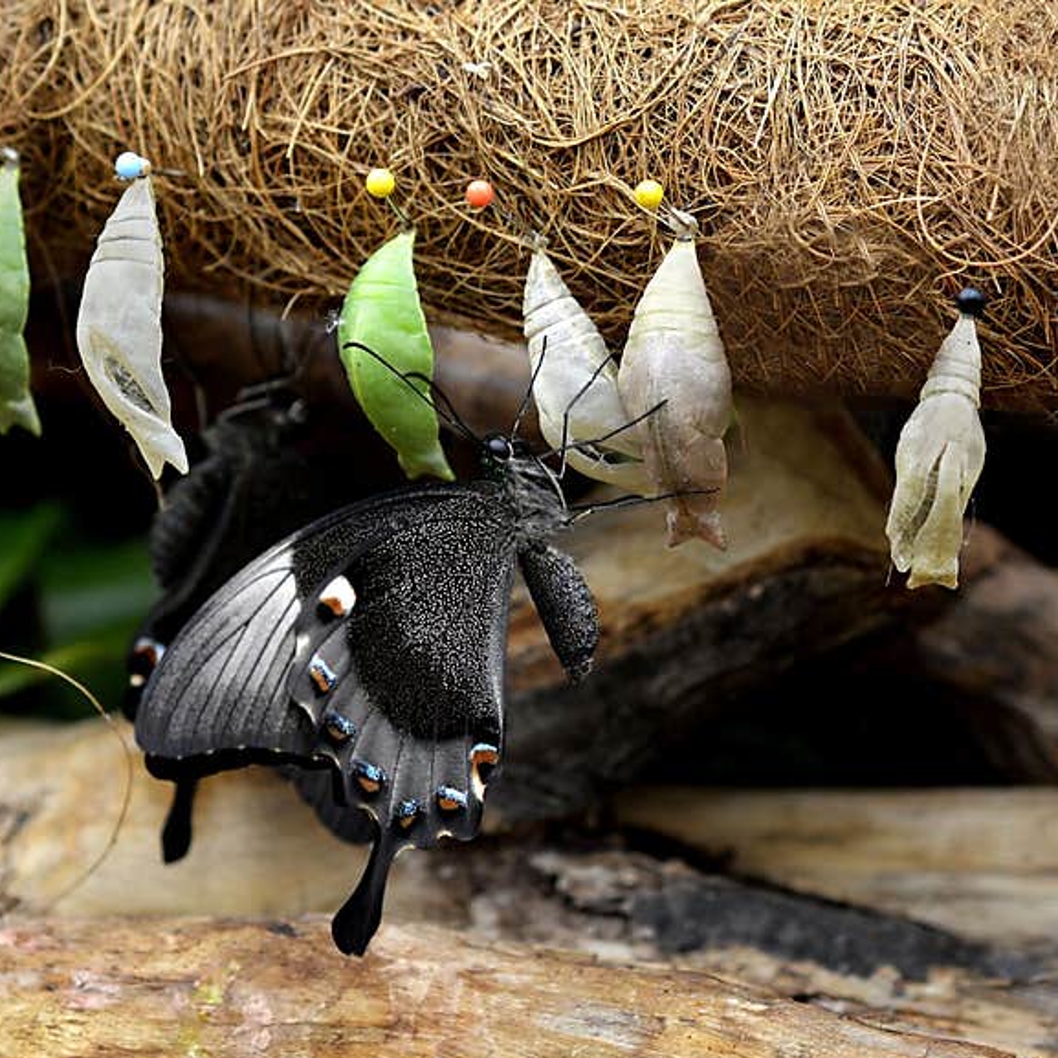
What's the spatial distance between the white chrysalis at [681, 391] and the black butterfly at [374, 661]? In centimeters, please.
5.1 centimetres

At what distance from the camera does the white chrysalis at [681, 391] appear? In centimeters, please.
27.2 centimetres

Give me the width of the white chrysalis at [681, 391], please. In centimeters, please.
1.3 centimetres

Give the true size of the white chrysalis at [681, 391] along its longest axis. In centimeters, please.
3.8 centimetres

